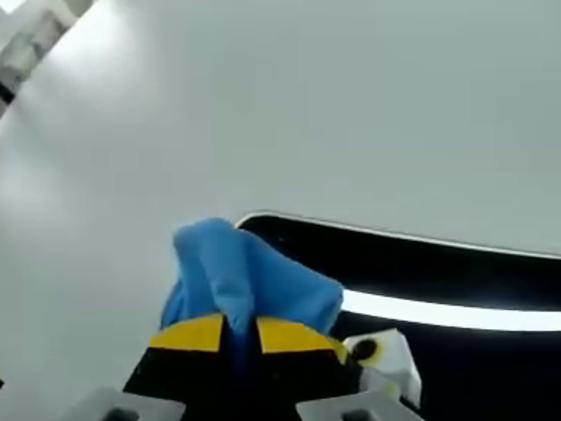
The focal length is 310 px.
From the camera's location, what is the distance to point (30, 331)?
16.8 cm

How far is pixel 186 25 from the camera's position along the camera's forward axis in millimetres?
291

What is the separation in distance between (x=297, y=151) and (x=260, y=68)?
0.287 feet

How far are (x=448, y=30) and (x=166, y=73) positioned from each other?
0.824 feet

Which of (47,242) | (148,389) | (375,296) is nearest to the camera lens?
(148,389)

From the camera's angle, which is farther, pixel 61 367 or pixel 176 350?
pixel 61 367

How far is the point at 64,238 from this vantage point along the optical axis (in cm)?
19.9

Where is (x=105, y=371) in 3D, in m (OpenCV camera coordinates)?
(-0.096, 0.098, 0.144)

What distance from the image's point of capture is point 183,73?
0.246m

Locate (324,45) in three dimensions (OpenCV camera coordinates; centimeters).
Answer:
(3.8, -12.4, 21.3)

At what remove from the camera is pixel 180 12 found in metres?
0.317

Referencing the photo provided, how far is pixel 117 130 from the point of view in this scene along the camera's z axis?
0.780ft

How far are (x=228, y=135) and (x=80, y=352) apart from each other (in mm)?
174

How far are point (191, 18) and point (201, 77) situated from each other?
131 mm

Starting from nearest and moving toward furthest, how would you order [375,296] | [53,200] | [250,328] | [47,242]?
[250,328]
[375,296]
[47,242]
[53,200]

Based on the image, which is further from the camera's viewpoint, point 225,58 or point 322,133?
point 225,58

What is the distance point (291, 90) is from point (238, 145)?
0.175 feet

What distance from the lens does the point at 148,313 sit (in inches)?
6.12

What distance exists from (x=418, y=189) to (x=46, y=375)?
0.259 m

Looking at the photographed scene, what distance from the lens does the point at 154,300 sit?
15.8 cm

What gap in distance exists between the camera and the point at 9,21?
2.386 meters

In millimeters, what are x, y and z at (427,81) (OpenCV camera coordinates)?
(98, -78, 173)

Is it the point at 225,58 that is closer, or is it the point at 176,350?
the point at 176,350
